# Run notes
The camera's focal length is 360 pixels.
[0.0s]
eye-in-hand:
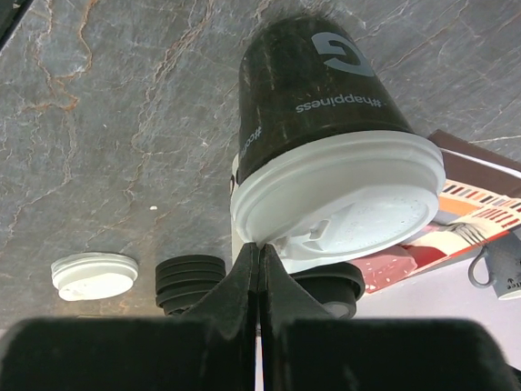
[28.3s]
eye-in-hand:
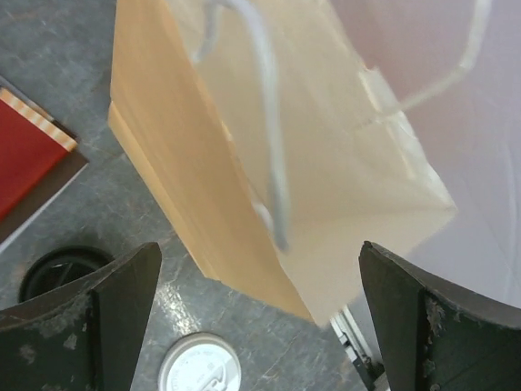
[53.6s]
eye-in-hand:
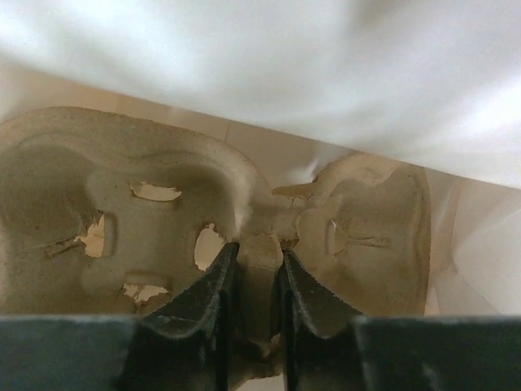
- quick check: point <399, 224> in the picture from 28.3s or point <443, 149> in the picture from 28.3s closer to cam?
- Point <399, 224> in the picture from 28.3s.
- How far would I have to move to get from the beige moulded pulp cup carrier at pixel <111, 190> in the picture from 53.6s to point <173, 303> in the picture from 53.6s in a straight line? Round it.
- About 0.08 metres.
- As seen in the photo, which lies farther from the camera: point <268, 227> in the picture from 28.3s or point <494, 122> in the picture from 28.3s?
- Point <494, 122> in the picture from 28.3s.
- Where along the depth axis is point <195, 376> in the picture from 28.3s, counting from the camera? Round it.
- About 0.38 metres.
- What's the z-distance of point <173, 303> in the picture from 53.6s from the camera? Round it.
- About 0.08 metres.
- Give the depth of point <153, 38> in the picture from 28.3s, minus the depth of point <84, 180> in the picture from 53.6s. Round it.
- 0.04 metres.
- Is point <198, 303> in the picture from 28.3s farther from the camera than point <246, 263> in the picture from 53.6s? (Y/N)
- Y.
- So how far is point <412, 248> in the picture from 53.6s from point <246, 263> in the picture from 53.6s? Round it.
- About 0.10 metres.
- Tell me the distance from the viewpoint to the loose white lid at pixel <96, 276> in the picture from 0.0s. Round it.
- About 0.38 metres.
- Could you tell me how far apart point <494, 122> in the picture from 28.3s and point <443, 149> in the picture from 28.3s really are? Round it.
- About 0.04 metres.
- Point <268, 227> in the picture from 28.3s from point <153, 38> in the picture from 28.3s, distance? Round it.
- About 0.11 metres.
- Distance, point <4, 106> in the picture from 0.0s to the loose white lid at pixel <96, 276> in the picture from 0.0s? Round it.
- About 0.23 metres.
